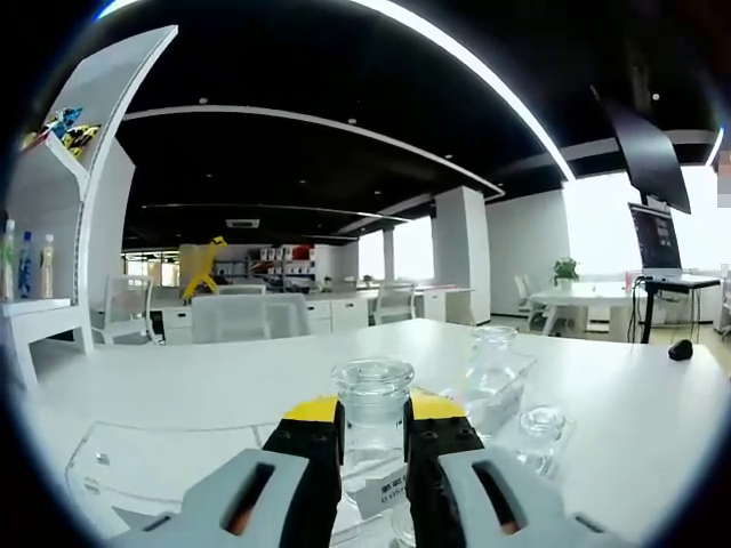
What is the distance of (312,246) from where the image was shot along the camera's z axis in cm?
552.5

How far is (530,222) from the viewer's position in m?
4.087

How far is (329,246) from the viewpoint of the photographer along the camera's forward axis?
5.439 metres

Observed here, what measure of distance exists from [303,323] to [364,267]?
4594 millimetres

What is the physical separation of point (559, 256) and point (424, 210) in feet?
10.049

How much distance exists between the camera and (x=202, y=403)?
0.941ft

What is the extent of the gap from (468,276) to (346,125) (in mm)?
3111

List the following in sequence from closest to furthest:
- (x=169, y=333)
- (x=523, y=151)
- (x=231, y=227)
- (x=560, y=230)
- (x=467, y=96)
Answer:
(x=169, y=333) < (x=467, y=96) < (x=523, y=151) < (x=560, y=230) < (x=231, y=227)

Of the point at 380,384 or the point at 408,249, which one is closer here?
the point at 380,384

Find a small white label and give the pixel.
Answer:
[383,489]

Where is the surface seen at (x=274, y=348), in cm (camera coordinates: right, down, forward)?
(-28.9, 20.8, 64.6)

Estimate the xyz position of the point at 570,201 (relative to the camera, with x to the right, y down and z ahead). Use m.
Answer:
(3.770, -1.463, 3.267)

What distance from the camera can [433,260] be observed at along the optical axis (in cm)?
470.0

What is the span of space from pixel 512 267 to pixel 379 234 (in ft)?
10.180

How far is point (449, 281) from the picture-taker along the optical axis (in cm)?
435.3

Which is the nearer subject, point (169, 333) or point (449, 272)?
point (169, 333)

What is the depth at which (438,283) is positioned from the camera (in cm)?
458.8

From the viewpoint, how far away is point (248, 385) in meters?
0.388

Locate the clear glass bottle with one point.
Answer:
(371, 429)

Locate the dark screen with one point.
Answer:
[653,238]
